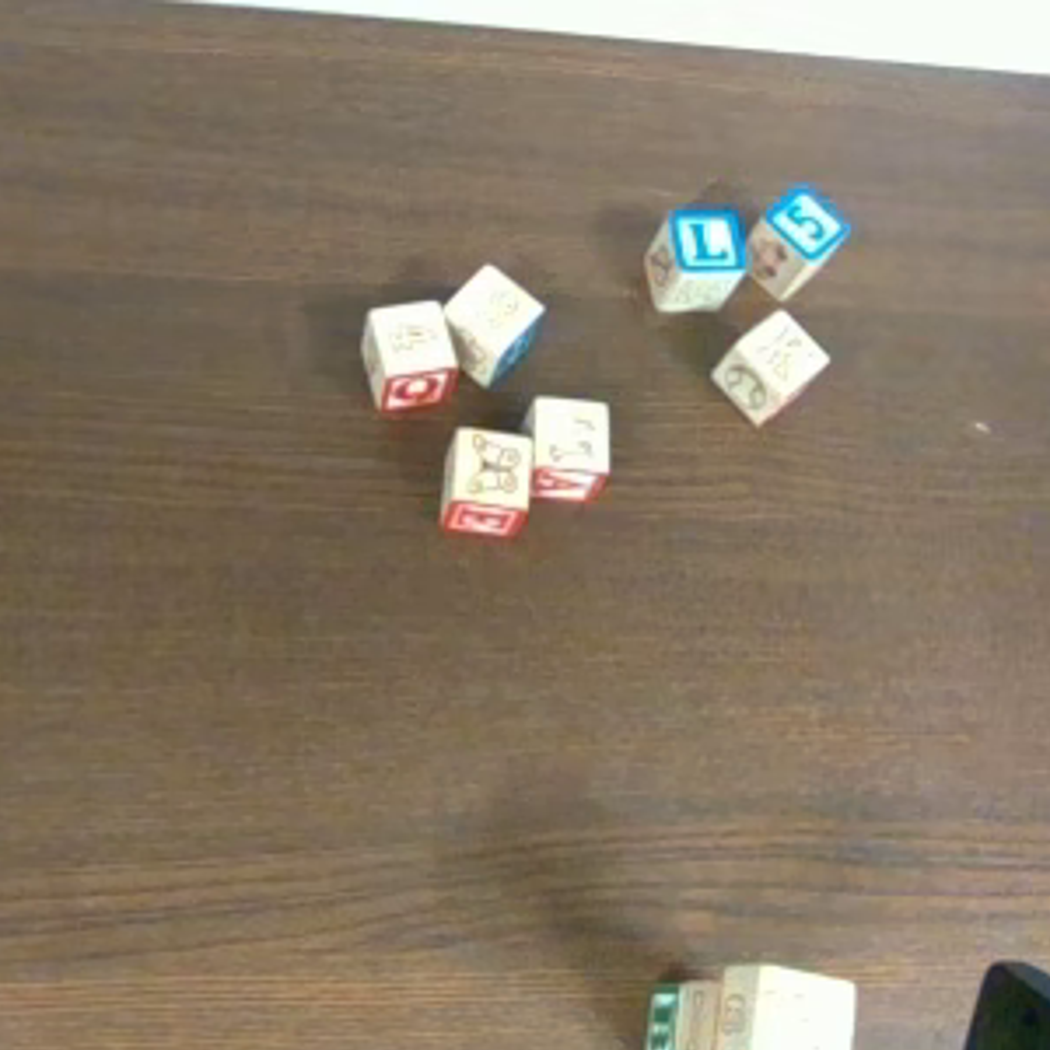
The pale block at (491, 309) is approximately 3.8 centimeters in width.
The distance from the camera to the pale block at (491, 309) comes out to 45.6 centimeters.
